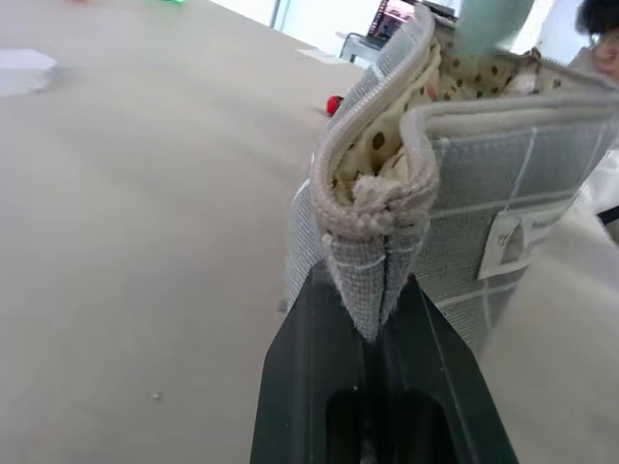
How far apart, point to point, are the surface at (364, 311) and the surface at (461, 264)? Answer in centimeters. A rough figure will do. 6cm
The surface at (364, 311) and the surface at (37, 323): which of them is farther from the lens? the surface at (37, 323)
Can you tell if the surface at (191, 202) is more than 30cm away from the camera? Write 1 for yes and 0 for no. 0
